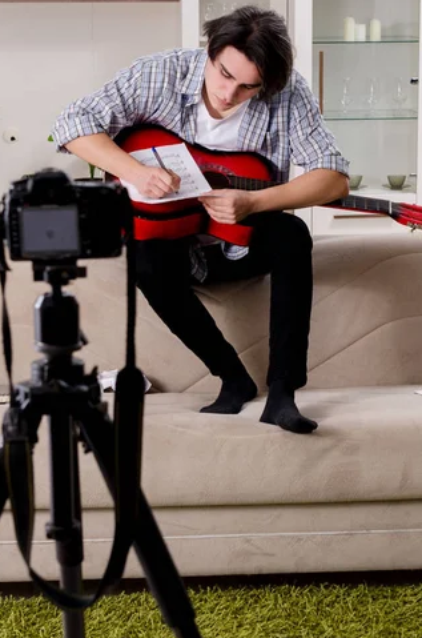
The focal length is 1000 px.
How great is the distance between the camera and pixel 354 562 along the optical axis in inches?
83.8

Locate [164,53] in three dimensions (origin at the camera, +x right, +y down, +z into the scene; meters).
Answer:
(-0.11, -0.65, 2.44)

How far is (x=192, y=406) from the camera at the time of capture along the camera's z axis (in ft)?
7.65

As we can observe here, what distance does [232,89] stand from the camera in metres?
2.25

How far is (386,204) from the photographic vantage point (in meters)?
2.49

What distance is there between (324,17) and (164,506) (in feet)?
9.33

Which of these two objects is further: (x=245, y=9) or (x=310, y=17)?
(x=310, y=17)

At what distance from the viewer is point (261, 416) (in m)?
2.19

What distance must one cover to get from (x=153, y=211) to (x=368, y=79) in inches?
93.3

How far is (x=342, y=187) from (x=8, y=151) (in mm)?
2629

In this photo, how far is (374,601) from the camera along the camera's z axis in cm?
211

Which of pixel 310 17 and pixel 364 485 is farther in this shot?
pixel 310 17

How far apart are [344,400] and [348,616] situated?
0.51 meters

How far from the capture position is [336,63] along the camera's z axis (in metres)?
4.37

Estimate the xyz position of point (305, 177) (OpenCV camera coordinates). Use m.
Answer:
(0.22, -0.33, 2.36)

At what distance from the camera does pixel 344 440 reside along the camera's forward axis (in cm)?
209

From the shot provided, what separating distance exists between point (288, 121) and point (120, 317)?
2.08 feet

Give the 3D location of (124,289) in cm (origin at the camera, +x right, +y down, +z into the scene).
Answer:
(-22, -7, 250)

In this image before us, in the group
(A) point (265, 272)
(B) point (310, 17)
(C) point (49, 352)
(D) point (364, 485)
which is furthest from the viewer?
(B) point (310, 17)

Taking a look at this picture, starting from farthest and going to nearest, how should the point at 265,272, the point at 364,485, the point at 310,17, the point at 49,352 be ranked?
1. the point at 310,17
2. the point at 265,272
3. the point at 364,485
4. the point at 49,352

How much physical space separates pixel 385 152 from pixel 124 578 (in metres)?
2.79

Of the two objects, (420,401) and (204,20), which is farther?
(204,20)

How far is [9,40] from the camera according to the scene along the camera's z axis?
182 inches
